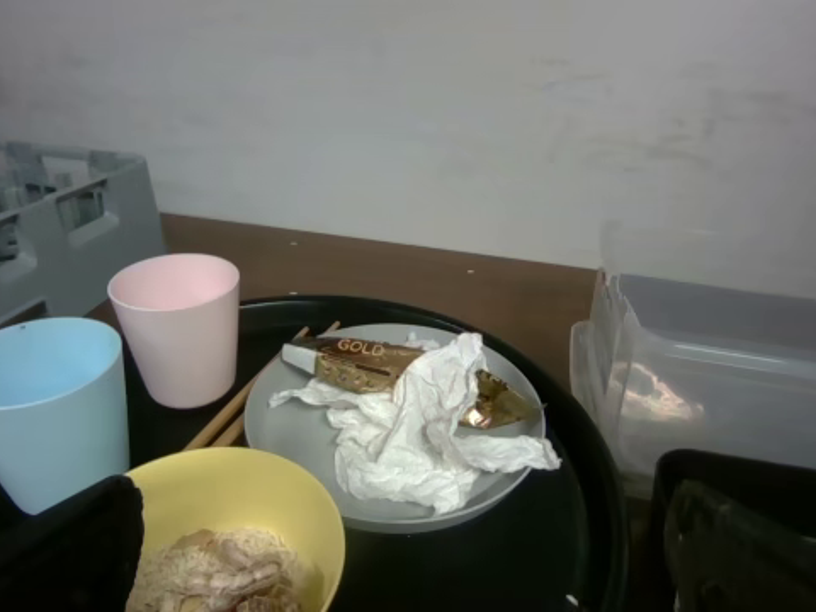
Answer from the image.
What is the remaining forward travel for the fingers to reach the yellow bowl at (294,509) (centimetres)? 12.5
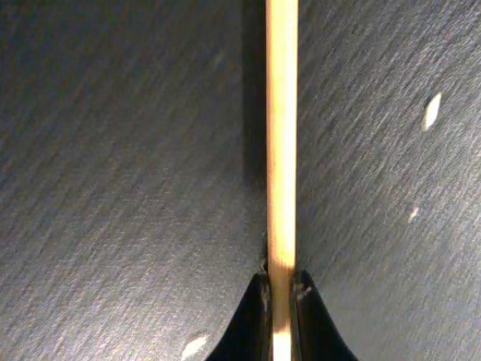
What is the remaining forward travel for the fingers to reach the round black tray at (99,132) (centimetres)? 1.1
